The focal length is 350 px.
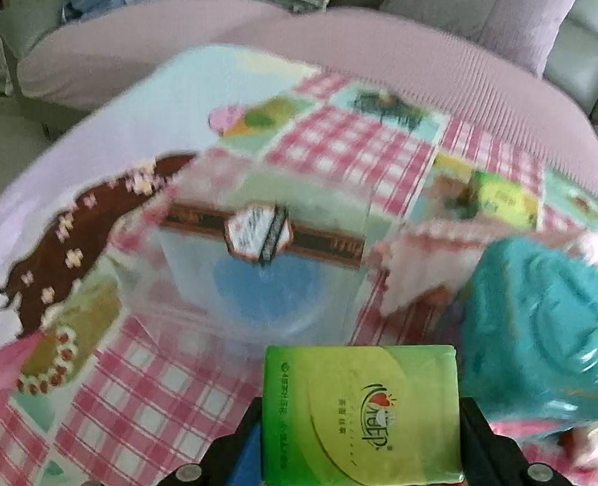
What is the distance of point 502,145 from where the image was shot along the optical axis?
0.35m

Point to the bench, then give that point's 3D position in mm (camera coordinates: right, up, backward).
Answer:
[92, 379], at (-121, -68, -165)

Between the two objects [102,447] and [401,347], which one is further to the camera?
[102,447]

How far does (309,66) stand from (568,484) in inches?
18.86

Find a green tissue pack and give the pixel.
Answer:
(362, 416)

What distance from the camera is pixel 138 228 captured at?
233 millimetres

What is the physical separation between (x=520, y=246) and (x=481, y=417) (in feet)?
0.26

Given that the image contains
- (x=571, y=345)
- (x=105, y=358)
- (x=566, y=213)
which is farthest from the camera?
(x=566, y=213)

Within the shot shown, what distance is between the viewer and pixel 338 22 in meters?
0.63

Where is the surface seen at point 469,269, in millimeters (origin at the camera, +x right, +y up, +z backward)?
(89, -12, -171)

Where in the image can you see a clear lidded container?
(253, 270)

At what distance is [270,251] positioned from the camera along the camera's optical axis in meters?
0.15

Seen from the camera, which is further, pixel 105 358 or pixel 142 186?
pixel 142 186

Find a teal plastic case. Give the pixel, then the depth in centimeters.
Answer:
(540, 321), 10.4 centimeters

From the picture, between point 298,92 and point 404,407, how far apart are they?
0.35 meters

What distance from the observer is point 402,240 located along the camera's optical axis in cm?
21.5

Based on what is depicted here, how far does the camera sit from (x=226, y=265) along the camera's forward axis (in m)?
0.15

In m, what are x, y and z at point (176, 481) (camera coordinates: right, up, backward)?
(-0.033, -0.055, -0.068)

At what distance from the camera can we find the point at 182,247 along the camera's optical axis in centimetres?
15.0

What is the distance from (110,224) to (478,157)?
0.34m

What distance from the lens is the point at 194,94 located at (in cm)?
35.3
